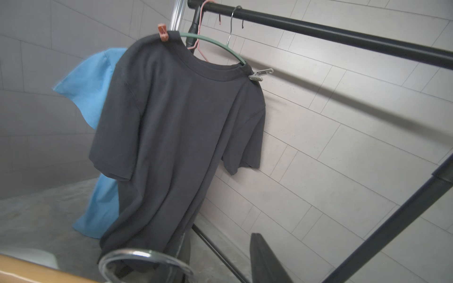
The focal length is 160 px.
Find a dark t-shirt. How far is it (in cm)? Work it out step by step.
Location: (183, 114)
Edges: (172, 31), (182, 232)
Apparent size = √((182 − 172)² + (232 − 31)²) = 201 px
True size ≈ 50.8 cm
Depth = focal length × true size / apparent size = 160 × 50.8 / 201 = 40.4 cm
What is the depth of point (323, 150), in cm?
49.0
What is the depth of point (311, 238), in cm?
54.1
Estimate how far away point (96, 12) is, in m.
0.494
